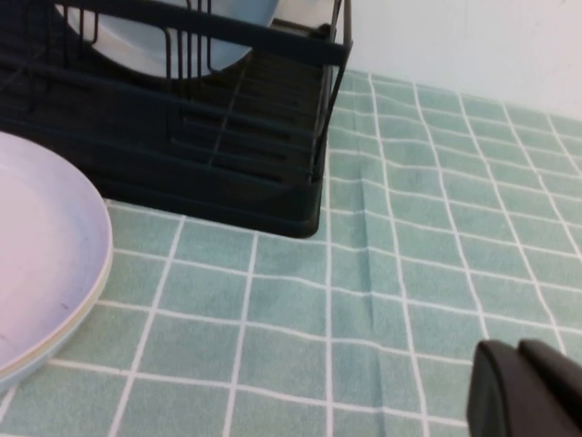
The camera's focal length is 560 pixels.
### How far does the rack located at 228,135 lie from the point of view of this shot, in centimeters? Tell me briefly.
About 44.0 cm from the camera.

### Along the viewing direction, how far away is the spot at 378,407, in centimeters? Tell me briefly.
29.3 cm, roughly.

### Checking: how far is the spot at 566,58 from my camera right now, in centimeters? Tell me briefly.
I'd estimate 61.6 cm.

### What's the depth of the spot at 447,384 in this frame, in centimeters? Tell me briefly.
Around 31.6 cm.

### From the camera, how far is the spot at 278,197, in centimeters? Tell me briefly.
Around 37.0 cm.

